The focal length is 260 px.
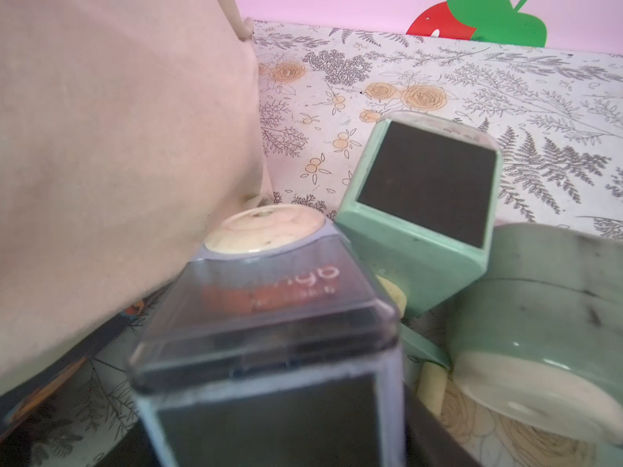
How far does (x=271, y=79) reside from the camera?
296 millimetres

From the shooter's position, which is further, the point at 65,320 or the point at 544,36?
the point at 544,36

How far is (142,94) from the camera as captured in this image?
0.083m

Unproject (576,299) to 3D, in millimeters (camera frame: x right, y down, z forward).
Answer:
(94, 22, 105)

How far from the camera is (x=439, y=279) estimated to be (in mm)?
111

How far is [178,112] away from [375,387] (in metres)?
0.105

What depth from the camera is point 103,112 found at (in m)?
0.071

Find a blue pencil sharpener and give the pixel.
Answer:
[266, 344]

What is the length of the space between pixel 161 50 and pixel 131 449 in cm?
11.5

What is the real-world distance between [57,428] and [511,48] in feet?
1.597

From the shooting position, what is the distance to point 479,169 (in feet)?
0.368

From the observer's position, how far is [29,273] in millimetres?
64

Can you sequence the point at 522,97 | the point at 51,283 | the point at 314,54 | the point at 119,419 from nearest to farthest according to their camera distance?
1. the point at 51,283
2. the point at 119,419
3. the point at 522,97
4. the point at 314,54

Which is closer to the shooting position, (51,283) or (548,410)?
(51,283)

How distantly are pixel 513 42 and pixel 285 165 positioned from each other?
323 millimetres

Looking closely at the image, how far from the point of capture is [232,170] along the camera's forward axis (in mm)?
124

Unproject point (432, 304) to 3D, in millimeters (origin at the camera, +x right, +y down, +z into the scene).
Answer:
(54, 30, 127)

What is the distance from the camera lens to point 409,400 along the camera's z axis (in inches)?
3.11
